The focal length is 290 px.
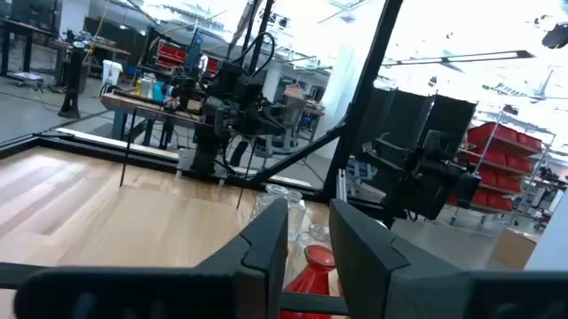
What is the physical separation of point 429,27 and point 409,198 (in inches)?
154.17

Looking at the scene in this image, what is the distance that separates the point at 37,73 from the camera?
13.579 feet

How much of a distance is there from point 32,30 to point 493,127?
6.108m

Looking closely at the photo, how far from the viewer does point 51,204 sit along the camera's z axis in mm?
436

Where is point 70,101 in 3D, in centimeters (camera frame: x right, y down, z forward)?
(-292.6, -82.0, 386.2)

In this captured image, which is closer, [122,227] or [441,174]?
[122,227]

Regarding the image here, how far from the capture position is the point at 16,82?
4.138 meters

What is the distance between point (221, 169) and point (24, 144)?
0.418m

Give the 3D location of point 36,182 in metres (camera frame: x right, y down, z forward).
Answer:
(-0.422, 0.036, 0.481)

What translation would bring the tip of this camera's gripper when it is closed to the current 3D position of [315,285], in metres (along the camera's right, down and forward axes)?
(0.023, 0.122, 0.215)

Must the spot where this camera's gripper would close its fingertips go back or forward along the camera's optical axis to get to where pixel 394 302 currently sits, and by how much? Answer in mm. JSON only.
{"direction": "back", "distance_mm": 53}

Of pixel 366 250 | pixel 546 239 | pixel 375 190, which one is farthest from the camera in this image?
pixel 546 239

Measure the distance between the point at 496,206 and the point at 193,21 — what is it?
4.723m

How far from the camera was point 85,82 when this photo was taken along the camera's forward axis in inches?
160.03

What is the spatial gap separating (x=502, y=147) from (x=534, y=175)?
62.3 cm

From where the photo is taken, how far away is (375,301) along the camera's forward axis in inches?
2.55

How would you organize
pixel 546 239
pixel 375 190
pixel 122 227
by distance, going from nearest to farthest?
pixel 122 227 → pixel 375 190 → pixel 546 239

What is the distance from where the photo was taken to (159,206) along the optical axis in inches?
17.24

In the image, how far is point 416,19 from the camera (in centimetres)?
391.1

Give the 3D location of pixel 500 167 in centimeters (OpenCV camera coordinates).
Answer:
(290.1, 8.4, 385.7)

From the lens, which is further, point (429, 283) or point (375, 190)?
point (375, 190)

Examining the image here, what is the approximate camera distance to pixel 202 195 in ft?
2.091

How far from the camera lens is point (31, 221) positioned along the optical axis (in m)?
0.386

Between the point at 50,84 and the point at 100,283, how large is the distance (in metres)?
5.608

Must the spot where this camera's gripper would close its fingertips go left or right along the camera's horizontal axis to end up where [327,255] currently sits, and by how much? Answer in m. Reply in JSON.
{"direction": "right", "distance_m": 0.037}

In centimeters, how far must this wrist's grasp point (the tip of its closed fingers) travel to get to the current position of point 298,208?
46.9

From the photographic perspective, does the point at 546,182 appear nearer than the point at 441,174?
No
